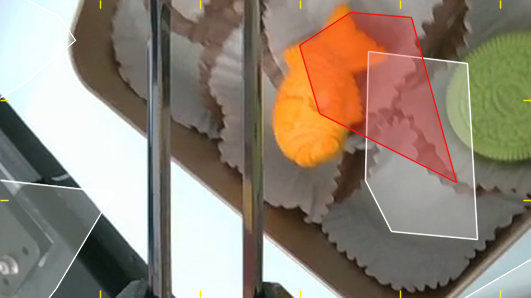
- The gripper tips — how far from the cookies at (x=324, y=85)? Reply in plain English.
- roughly 109 millimetres
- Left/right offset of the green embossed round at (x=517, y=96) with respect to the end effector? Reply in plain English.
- I'd say 108 millimetres right.
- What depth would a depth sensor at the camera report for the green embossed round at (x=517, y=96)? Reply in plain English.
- Somewhere near 198 millimetres.
